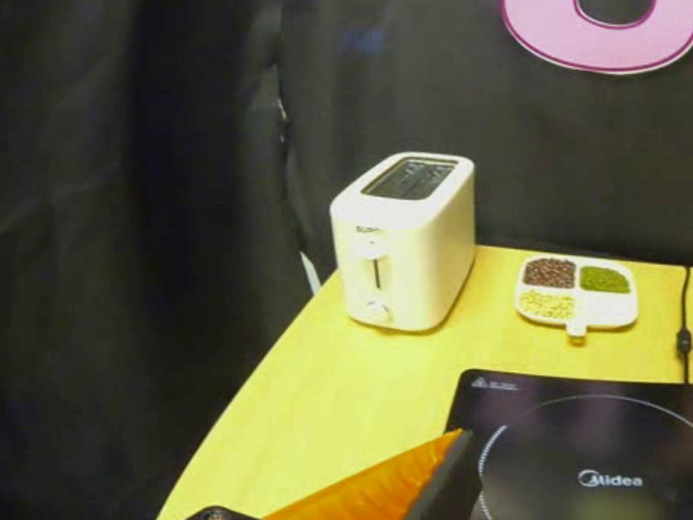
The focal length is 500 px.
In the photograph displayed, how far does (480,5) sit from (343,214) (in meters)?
0.356

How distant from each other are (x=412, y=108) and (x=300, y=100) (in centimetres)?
20.1

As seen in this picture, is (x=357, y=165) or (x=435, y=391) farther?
(x=357, y=165)

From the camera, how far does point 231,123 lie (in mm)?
752

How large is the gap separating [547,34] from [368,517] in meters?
0.622

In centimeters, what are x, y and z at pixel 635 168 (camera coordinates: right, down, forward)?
(37.0, -13.8, 54.8)

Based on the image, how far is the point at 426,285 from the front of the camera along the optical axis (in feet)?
1.754

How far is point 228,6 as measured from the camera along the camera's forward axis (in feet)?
2.132

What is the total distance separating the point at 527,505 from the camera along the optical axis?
294mm

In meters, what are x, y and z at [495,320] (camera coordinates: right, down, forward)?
(0.173, 0.082, 0.560)

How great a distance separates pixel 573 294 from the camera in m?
0.557

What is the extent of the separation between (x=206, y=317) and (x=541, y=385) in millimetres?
595

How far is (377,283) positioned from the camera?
1.793ft

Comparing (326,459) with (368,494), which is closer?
(368,494)

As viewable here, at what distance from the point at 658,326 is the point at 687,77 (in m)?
0.360

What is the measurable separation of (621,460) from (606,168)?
445 millimetres

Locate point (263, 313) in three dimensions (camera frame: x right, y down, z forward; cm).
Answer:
(-16.4, 10.9, 92.5)

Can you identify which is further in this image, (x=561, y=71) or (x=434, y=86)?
(x=434, y=86)

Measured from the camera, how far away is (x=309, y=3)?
0.685 m

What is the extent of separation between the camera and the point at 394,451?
413 mm

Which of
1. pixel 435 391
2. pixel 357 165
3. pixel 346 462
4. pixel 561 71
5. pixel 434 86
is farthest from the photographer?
pixel 357 165

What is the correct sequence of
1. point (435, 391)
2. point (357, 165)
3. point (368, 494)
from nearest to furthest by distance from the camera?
point (368, 494)
point (435, 391)
point (357, 165)

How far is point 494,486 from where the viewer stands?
12.46 inches
